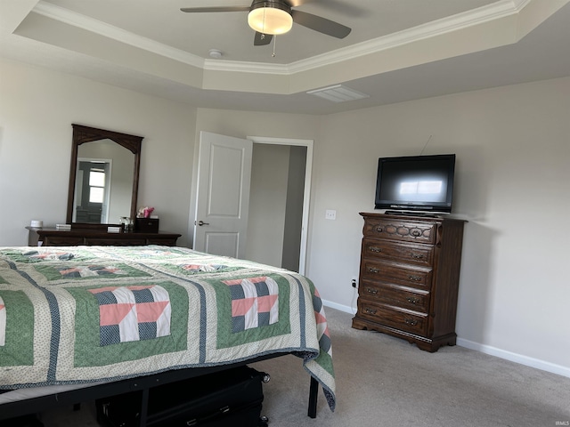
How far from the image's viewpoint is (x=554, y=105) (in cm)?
342

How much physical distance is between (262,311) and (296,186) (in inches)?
192

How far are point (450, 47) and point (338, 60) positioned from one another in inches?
42.9

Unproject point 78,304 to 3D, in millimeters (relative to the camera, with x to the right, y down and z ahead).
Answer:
(-735, 325, 1503)

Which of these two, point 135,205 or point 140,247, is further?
point 135,205

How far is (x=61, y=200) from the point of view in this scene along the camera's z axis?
13.9 feet

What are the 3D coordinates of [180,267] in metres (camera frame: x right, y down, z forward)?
(-0.56, 0.29, 2.25)

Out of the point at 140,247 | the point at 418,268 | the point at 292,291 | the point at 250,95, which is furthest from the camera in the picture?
the point at 250,95

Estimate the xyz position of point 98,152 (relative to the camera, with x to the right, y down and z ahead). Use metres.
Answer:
(-1.95, -0.64, 4.41)

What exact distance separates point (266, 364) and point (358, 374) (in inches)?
25.6

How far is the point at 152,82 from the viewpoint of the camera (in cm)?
429

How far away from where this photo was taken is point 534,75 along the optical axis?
11.2 ft

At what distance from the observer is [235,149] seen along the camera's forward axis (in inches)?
200

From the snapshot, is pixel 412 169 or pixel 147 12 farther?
pixel 412 169

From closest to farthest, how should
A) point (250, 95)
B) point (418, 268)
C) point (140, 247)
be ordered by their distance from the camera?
1. point (140, 247)
2. point (418, 268)
3. point (250, 95)

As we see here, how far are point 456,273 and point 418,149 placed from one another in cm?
133

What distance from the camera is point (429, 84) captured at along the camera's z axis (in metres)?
3.87

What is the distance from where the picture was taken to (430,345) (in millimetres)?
3576

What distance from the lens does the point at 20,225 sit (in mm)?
3998

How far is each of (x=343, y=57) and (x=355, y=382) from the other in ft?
9.27

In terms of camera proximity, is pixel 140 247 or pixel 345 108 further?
pixel 345 108

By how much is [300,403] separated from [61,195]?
3.19m

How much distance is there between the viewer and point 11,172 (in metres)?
3.91
